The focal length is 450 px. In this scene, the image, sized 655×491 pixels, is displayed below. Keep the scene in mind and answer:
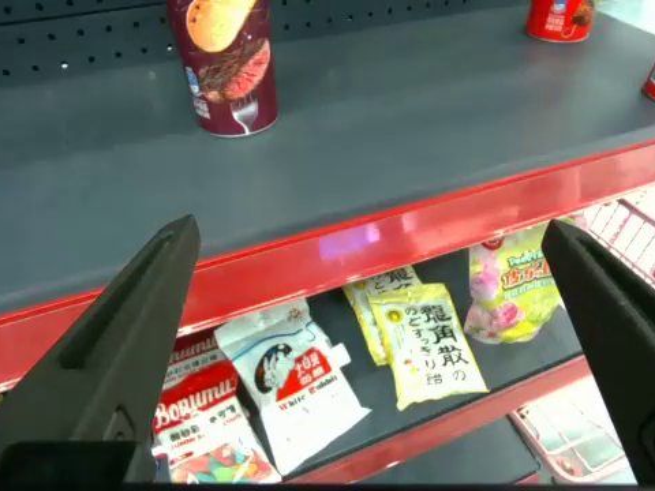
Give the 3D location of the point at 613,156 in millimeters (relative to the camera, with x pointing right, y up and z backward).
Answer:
(211, 66, -325)

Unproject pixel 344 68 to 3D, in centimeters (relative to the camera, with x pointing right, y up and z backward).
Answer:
(1.7, 17.1, -43.8)

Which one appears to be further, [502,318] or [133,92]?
[502,318]

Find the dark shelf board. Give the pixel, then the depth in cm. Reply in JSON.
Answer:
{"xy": [381, 162], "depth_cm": 31.6}

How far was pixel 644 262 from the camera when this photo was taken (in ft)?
2.006

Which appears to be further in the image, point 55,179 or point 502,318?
point 502,318

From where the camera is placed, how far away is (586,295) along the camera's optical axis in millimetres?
109

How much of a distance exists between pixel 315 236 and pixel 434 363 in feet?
1.419

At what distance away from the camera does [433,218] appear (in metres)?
0.293

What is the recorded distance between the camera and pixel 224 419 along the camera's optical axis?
0.571 metres

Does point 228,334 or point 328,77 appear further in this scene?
point 228,334

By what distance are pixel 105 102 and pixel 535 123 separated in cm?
36.8

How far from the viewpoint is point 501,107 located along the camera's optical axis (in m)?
0.371

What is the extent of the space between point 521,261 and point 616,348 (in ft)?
1.786

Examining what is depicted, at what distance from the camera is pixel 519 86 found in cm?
39.8

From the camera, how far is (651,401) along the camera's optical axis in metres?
0.083

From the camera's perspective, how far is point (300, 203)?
28.8 cm

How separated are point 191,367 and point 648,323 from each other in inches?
24.18

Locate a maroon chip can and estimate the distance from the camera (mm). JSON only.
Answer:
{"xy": [221, 62], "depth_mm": 311}
